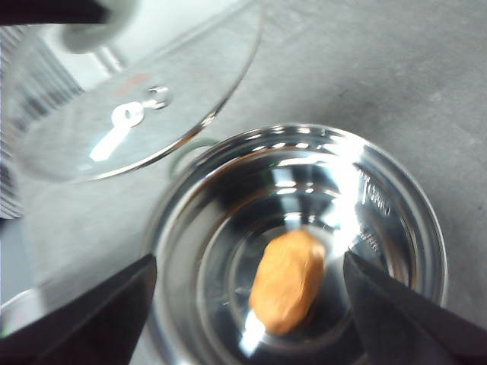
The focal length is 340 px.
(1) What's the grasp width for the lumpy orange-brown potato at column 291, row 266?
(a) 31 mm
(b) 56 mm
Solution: b
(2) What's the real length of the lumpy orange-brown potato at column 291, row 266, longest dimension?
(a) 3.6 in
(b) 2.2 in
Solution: a
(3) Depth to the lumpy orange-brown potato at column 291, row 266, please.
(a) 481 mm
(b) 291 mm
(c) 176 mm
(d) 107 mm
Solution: b
